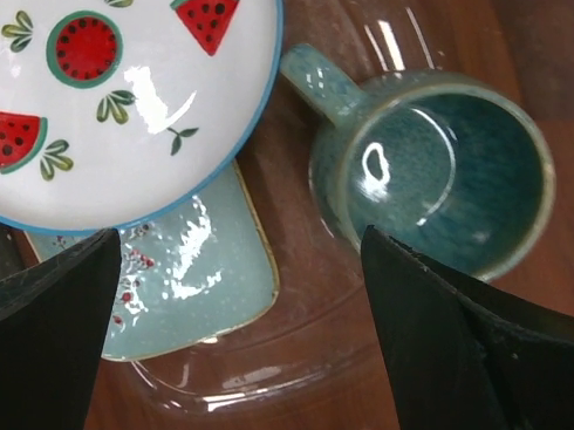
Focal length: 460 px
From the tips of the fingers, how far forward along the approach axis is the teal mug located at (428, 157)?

0.097 m

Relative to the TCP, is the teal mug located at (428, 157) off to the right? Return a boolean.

true

